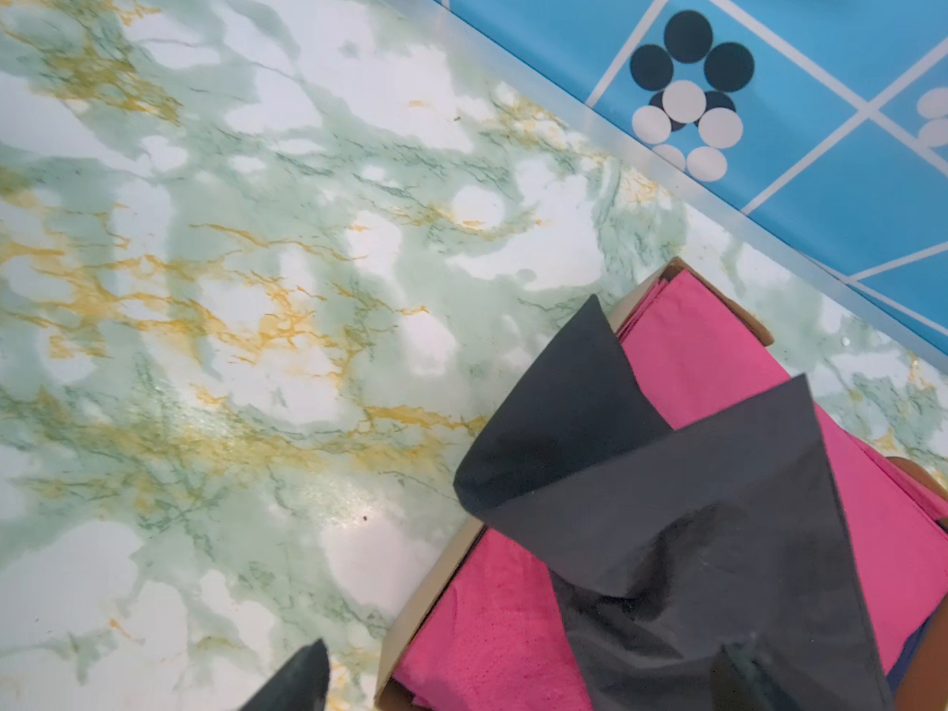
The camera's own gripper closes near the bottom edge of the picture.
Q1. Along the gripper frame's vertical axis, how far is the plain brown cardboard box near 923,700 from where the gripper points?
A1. 13.0 centimetres down

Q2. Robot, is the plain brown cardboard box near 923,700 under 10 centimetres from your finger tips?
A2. no

